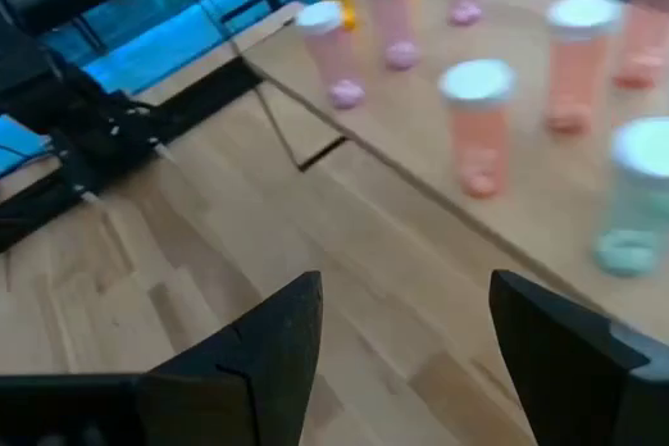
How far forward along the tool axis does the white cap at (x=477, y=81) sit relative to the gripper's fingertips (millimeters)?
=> ~79 millimeters.
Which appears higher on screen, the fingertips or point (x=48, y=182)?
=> Point (x=48, y=182).
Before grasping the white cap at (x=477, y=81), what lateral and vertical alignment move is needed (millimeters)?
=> 31 millimeters right and 47 millimeters up.
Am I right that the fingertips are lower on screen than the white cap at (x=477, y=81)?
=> Yes.
